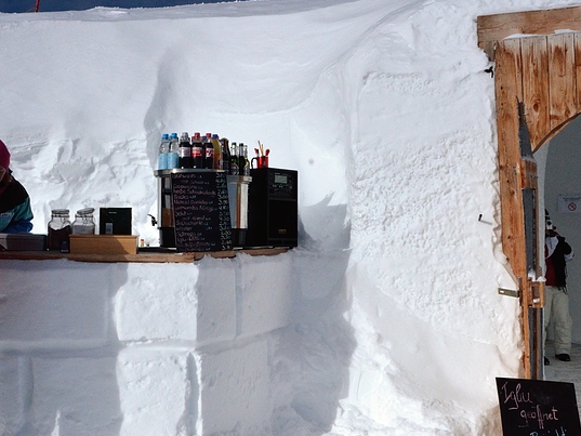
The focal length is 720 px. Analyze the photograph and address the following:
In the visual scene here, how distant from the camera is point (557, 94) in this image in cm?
432

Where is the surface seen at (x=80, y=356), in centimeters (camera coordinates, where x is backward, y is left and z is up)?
(-330, 98, -65)

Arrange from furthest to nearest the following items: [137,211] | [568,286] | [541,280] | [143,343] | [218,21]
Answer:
1. [568,286]
2. [218,21]
3. [137,211]
4. [541,280]
5. [143,343]

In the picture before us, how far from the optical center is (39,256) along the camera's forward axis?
10.7 feet

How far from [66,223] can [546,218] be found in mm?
5747

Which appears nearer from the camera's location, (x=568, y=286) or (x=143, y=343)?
(x=143, y=343)

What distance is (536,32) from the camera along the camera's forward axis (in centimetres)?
436

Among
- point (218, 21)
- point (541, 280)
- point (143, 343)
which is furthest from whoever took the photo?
point (218, 21)

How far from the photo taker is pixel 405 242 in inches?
172

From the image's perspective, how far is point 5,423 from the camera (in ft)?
10.5

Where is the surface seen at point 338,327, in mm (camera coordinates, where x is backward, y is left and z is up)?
(-4334, -282, -654)

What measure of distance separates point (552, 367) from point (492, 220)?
2.97m

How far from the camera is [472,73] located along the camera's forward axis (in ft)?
14.4

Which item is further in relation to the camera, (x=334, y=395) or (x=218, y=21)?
(x=218, y=21)

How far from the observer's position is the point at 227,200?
3.76 meters

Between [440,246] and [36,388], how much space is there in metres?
2.39

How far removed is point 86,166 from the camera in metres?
5.42

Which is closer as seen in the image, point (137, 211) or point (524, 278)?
point (524, 278)

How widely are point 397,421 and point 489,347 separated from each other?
0.70 metres

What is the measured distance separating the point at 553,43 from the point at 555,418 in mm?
2139

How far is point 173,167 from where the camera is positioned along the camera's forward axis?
377 centimetres

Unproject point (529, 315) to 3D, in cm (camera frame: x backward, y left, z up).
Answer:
(-400, -129, -53)

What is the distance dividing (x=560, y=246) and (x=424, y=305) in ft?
11.3
